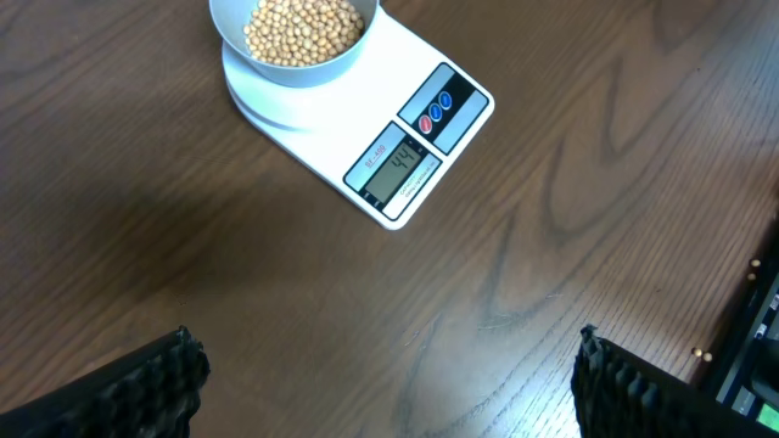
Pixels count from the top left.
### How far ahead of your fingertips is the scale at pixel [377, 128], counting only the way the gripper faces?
I'd say 25.9 centimeters.

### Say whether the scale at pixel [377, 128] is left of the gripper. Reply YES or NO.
YES

